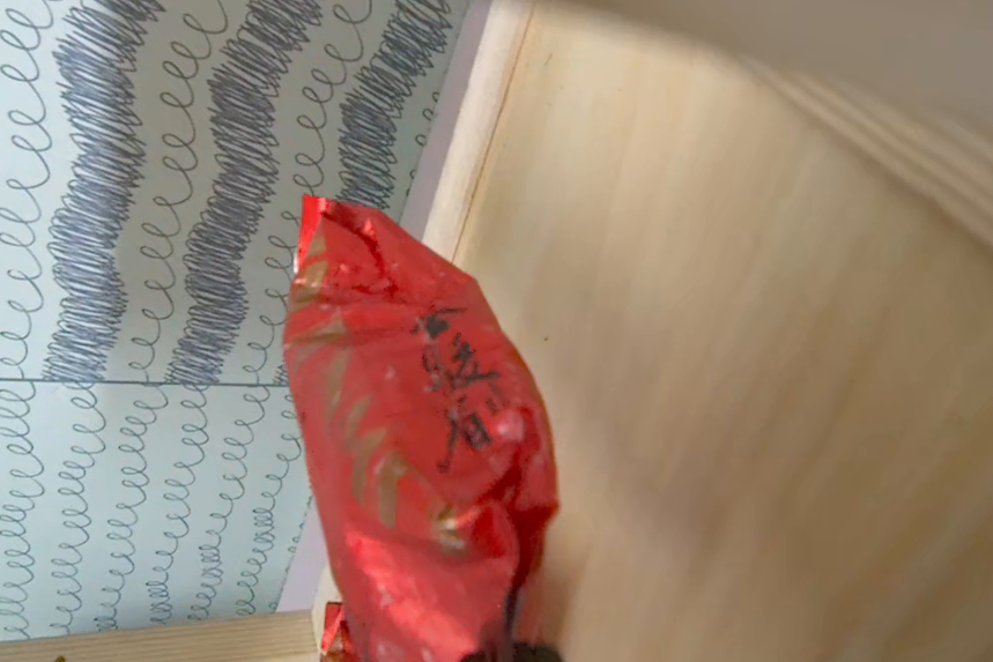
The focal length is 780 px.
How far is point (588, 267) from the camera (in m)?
0.164
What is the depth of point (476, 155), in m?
0.217
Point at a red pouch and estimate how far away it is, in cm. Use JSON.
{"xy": [422, 514], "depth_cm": 10.0}
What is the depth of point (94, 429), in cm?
41.4
